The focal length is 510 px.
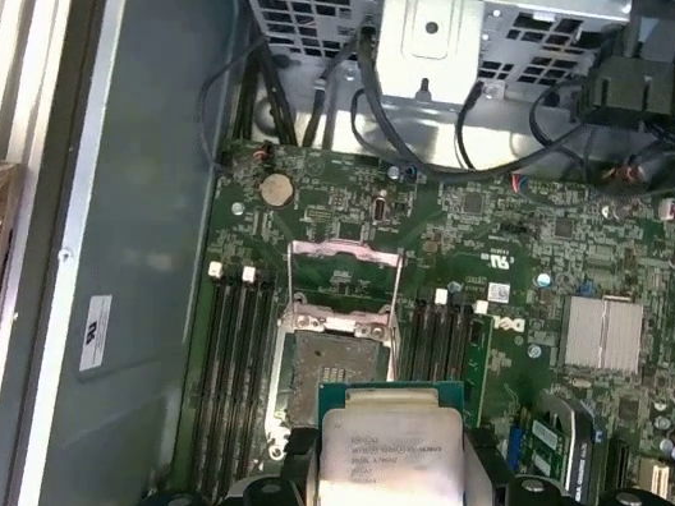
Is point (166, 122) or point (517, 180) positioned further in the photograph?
point (517, 180)

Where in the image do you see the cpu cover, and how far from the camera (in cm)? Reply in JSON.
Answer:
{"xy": [338, 317], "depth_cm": 30.6}

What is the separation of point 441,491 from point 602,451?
202mm

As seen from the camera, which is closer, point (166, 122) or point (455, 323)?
point (166, 122)

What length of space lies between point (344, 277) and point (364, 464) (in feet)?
0.571

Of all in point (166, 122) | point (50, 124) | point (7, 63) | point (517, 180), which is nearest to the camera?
point (50, 124)

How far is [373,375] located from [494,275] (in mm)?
96

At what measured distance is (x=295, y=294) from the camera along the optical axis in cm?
31.8

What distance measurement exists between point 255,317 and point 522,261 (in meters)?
0.169

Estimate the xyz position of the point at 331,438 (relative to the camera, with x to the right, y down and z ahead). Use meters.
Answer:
(-0.002, 0.055, 0.150)

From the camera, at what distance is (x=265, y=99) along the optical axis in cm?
34.3

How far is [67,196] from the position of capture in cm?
17.5

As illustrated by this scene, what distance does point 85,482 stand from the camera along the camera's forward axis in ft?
0.733

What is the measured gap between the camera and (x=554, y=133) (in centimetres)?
32.7

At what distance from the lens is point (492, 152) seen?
32.8cm

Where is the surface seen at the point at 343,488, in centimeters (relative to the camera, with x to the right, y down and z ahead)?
(0.2, 6.9, 14.9)

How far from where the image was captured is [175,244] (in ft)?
0.931

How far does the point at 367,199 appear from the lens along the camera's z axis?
1.046 ft
